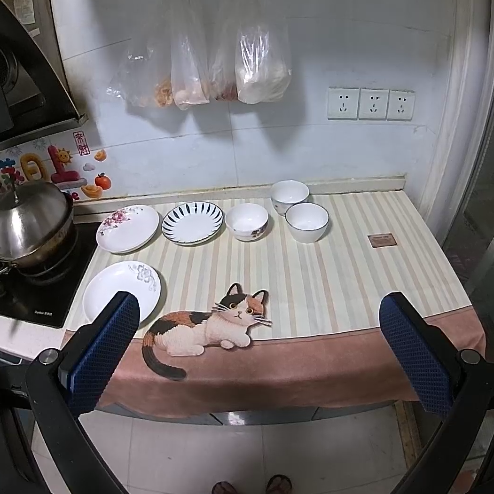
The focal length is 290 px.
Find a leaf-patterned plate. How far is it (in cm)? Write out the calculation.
Location: (191, 223)
Endpoints: (162, 223), (222, 223)
Apparent size = 222 - 162 = 60 px
Actual size ≈ 17.5 cm
Distance from the camera = focal length * actual size / apparent size = 290 * 17.5 / 60 = 84.6 cm
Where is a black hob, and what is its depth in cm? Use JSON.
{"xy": [21, 299], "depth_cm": 59.0}
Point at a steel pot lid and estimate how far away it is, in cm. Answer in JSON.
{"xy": [32, 212], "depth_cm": 56.9}
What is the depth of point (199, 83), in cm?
56.3
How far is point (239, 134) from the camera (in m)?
0.764
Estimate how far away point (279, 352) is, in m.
0.508
